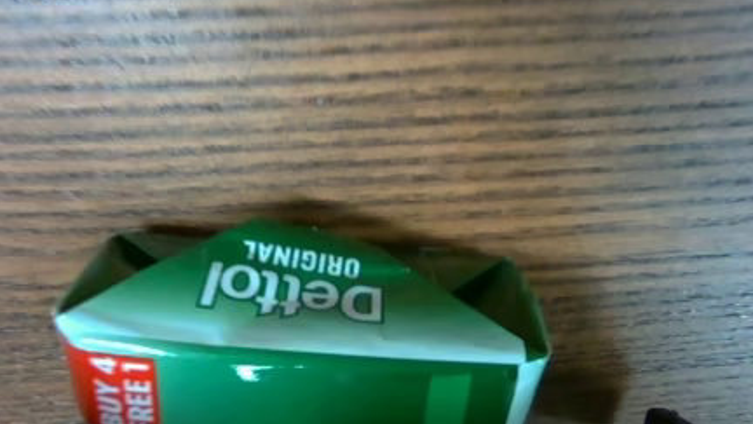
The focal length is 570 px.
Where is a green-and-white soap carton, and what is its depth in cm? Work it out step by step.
Location: (307, 367)
Edge pixels: (75, 385), (535, 385)
Size in the image = 535 − 75 = 460 px
True size ≈ 5.2 cm
Depth = focal length × true size / size in the image = 570 × 5.2 / 460 = 6.4 cm
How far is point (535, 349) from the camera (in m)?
0.066
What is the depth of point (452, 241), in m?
0.084
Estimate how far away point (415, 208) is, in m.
0.081
